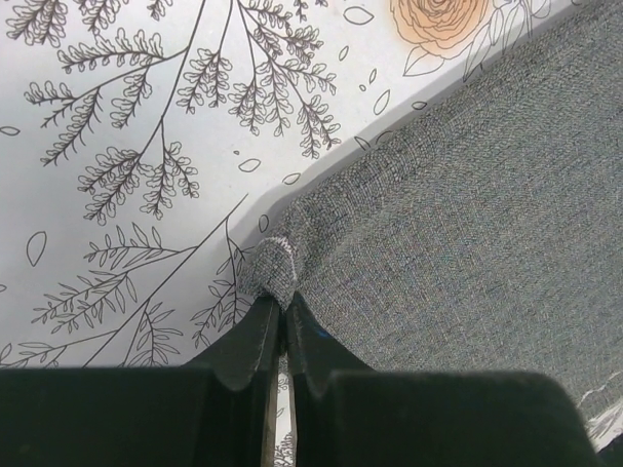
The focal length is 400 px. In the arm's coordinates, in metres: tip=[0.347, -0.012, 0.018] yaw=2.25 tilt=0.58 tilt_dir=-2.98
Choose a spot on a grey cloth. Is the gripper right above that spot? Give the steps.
Grey cloth: pixel (462, 248)
Going straight down, the gripper lands at: (280, 295)
Error right in the picture ≈ 0.080 m
Error up in the picture ≈ 0.010 m
Picture right, in the arm's axes = (cos(yaw), sin(yaw)) = (cos(2.25), sin(2.25)) = (-0.628, 0.778)
Picture up, in the arm's axes = (-sin(yaw), cos(yaw)) = (-0.778, -0.628)
Move = error right · picture right + error up · picture up = 0.080 · (-0.628, 0.778) + 0.010 · (-0.778, -0.628) = (-0.058, 0.056) m
New position = tip + move = (0.347, -0.012) + (-0.058, 0.056) = (0.289, 0.044) m
Length of the move = √((-0.058)² + 0.056²) = 0.081 m
Lined up (within 0.02 m)? 0.081 ≥ 0.02, so no
